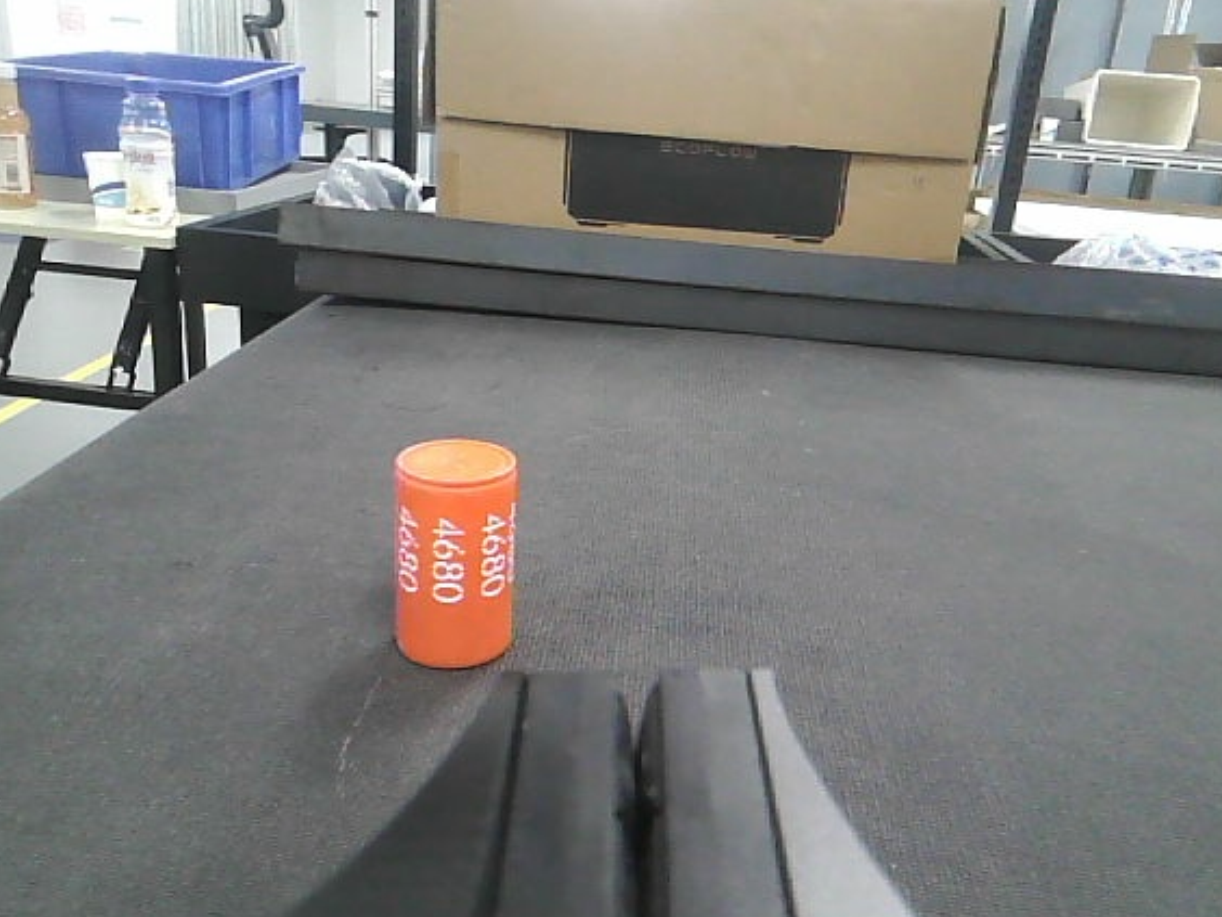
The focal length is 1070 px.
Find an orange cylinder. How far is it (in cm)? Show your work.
Position in the image: (458, 556)
Endpoints: (457, 438), (457, 668)
Size in pixels = 668 - 438 = 230 px
Real size ≈ 8.7 cm
Distance from the camera = focal length * real size / size in pixels = 1070 * 8.7 / 230 = 40.5 cm
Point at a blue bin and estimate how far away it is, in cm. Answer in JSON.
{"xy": [213, 128], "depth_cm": 147.6}
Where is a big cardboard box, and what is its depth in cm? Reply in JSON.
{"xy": [707, 105], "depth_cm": 88.4}
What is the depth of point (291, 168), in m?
1.829
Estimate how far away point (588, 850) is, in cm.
8.1
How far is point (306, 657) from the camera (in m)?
0.409
